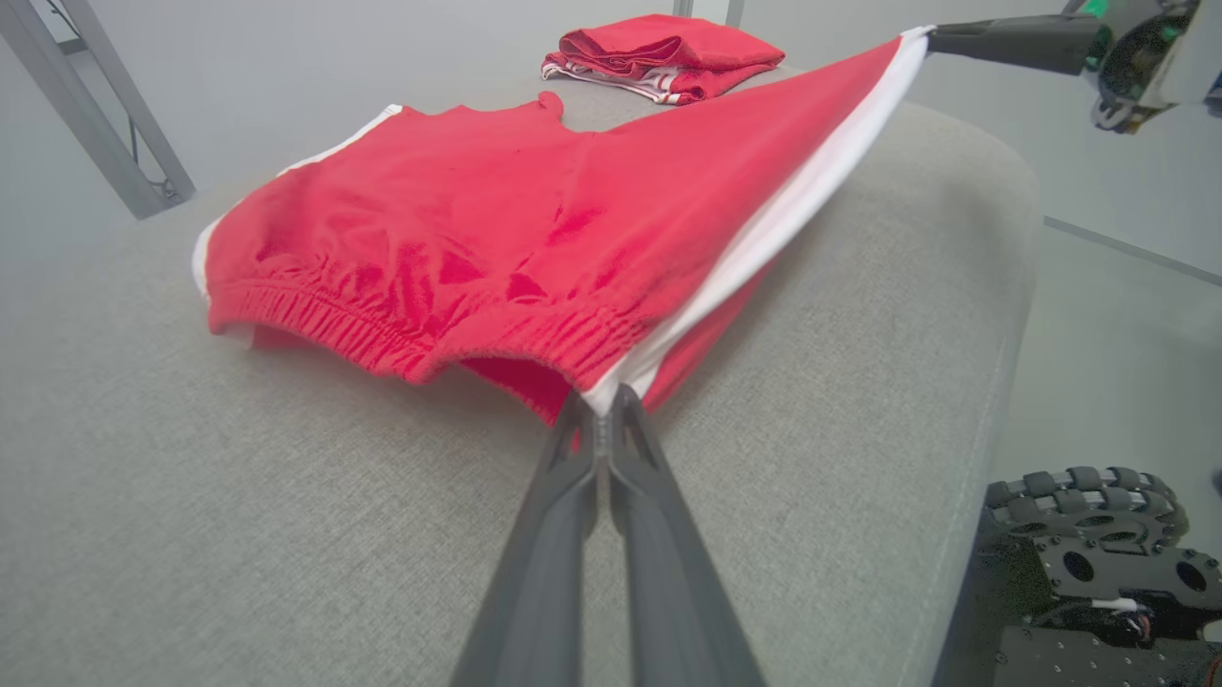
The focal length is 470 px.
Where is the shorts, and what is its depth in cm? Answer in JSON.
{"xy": [669, 52], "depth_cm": 39.6}
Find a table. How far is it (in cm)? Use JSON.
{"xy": [190, 496], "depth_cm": 15.8}
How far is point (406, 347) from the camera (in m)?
0.172
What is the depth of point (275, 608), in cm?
13.8
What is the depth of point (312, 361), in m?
0.198
